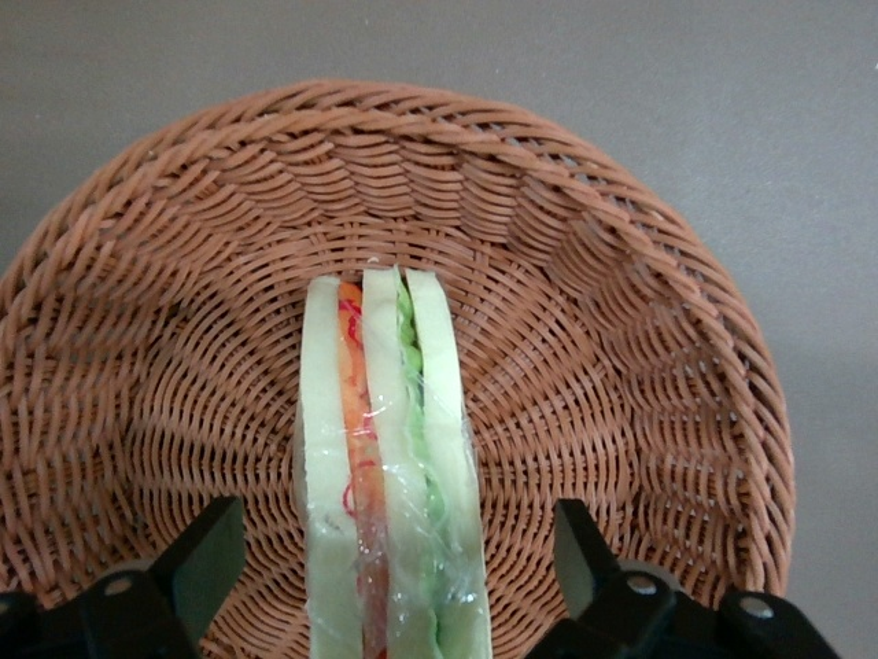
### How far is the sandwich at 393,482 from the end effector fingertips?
Around 1.4 cm to the sandwich at 393,482.

